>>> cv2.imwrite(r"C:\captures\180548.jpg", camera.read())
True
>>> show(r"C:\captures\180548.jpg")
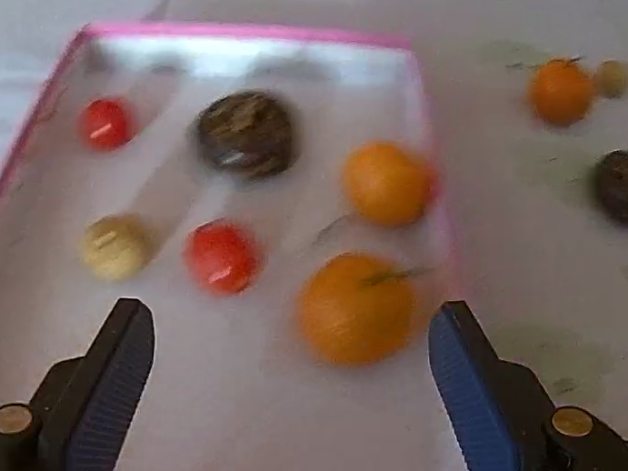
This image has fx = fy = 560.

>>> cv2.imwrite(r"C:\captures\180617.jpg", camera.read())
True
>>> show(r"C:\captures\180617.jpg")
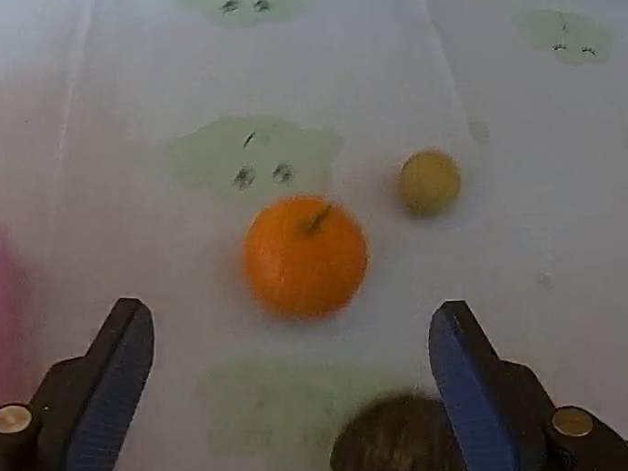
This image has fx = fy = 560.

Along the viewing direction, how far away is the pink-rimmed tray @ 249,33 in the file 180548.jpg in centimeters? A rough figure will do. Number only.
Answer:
30
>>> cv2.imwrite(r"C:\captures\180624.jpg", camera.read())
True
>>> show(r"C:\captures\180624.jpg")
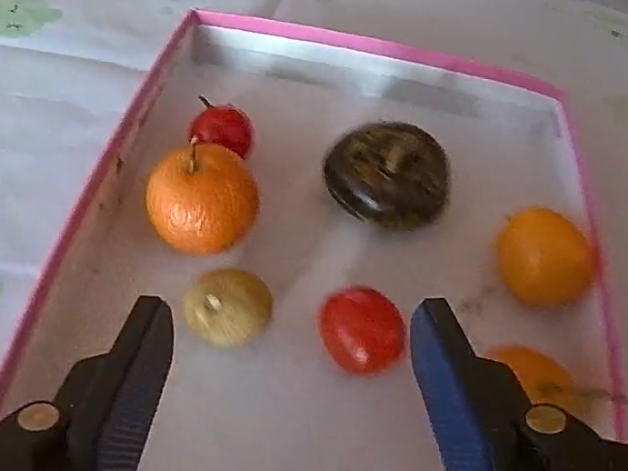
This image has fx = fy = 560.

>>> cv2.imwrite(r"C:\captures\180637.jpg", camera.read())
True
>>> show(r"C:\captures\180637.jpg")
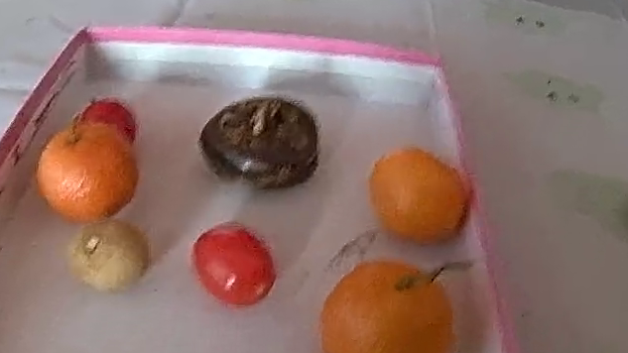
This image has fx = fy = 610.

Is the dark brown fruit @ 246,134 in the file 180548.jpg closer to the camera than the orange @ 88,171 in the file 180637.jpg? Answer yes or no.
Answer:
No
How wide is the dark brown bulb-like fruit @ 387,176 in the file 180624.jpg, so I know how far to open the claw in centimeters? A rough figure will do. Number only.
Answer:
5
